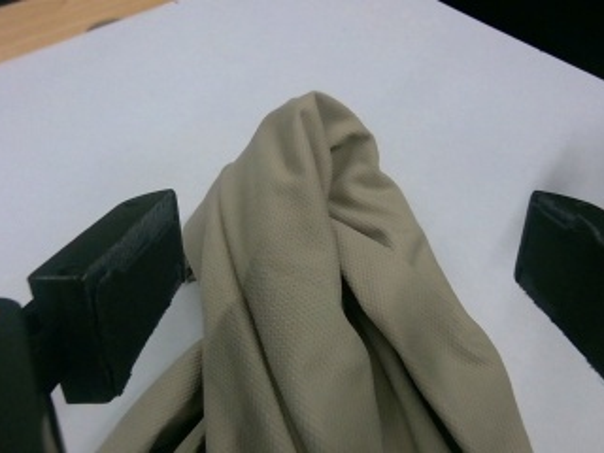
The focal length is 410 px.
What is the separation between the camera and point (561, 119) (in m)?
0.310

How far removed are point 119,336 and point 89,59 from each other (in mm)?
286

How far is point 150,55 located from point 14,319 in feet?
0.949

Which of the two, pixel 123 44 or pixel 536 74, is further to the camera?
pixel 536 74

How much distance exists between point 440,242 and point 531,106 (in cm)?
16.9

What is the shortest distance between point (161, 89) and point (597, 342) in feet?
0.936

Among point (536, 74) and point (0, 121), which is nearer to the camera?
point (0, 121)

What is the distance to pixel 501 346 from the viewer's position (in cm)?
19.9

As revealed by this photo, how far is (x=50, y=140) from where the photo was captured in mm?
246

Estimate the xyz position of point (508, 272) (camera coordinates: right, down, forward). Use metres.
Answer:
(0.117, 0.026, 0.225)

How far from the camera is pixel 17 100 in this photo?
10.30 inches

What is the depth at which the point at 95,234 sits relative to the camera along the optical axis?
0.252ft

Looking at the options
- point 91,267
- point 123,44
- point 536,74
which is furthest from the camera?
point 536,74

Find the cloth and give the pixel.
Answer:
(327, 284)

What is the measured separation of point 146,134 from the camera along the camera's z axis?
0.258m

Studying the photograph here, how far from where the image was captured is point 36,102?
0.863 feet

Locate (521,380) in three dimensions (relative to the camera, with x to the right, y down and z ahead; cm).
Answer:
(10.5, 7.3, 18.9)

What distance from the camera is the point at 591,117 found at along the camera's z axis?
31.4 cm
